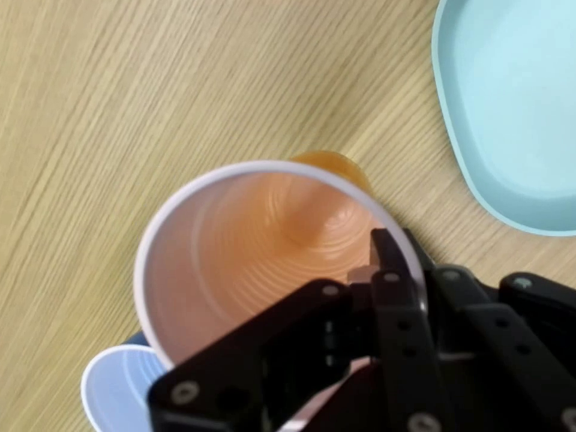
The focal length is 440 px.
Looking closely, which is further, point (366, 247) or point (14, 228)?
point (14, 228)

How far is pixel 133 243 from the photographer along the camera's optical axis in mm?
372

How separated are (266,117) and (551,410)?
0.883 ft

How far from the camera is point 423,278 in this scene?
0.428 feet

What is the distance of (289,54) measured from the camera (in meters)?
0.294

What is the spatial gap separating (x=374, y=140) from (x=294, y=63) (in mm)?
74

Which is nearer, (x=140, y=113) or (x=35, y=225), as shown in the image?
(x=140, y=113)

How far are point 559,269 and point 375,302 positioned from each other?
255mm

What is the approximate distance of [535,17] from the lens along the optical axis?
25.4 centimetres

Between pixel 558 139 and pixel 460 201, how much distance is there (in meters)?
0.071

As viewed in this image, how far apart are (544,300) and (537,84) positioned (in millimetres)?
208

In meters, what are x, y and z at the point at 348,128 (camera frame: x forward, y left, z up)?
(0.301, -0.042, 0.060)

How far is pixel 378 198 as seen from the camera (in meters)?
0.312

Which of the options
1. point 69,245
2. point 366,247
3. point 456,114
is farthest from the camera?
point 69,245

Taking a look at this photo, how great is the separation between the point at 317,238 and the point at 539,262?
169mm

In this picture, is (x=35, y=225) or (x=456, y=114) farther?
(x=35, y=225)

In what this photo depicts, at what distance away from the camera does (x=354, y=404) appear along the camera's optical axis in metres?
0.084

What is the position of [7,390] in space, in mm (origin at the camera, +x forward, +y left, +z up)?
(469, 286, -179)

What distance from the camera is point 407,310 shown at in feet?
0.335

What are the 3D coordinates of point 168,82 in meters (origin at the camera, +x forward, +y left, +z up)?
(0.319, 0.084, 0.095)

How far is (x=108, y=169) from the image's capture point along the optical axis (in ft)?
1.163

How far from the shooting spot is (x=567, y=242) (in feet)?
0.954

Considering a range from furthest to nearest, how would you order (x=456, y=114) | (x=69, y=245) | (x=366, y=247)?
(x=69, y=245) > (x=456, y=114) > (x=366, y=247)
